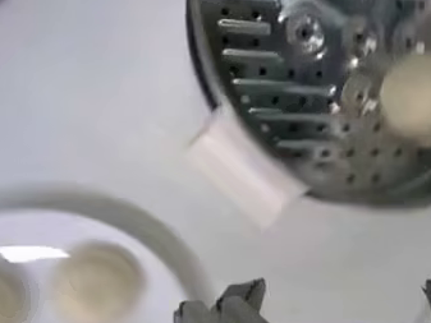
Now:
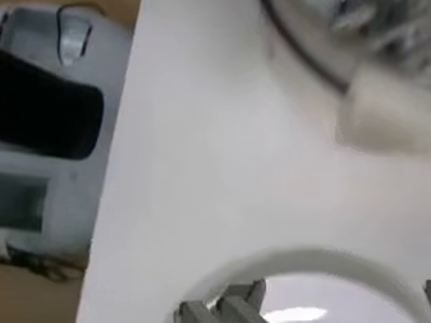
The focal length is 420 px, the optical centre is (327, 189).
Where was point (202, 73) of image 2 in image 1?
[123, 23]
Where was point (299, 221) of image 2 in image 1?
[164, 197]
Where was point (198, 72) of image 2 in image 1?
[120, 20]
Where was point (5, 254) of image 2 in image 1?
out of view
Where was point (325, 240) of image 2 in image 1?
[181, 223]
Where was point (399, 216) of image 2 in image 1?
[257, 225]
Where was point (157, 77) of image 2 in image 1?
[75, 7]
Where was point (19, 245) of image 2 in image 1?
out of view
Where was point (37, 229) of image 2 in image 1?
out of view
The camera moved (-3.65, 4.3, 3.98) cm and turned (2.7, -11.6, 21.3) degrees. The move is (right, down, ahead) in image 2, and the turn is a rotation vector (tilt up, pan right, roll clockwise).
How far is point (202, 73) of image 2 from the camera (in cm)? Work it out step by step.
Match in image 1: (123, 23)
Lens distortion: small
Corrected for the turn = (123, 23) rotated by (-2.7, 11.6, -21.3) degrees = (183, 120)
Shift in y = 120 − 73 = 47 px
Pixels from centre = 120 − 189 = -69 px
Depth = (focal length × move down − pixels from centre × move ahead) / shift = (420 × 4.3 − (-69) × 3.98) / 47 = (1806 − (-274.62)) / 47 = 2080.62 / 47 = 44.3 cm
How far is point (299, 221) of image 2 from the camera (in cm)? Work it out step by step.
Match in image 1: (164, 197)
Lens distortion: small
Corrected for the turn = (164, 197) rotated by (-2.7, 11.6, -21.3) degrees = (270, 256)
Shift in y = 256 − 221 = 35 px
Pixels from centre = 256 − 189 = 67 px
Depth = (focal length × move down − pixels from centre × move ahead) / shift = (420 × 4.3 − 67 × 3.98) / 35 = (1806 − 266.66) / 35 = 1539.34 / 35 = 44.0 cm
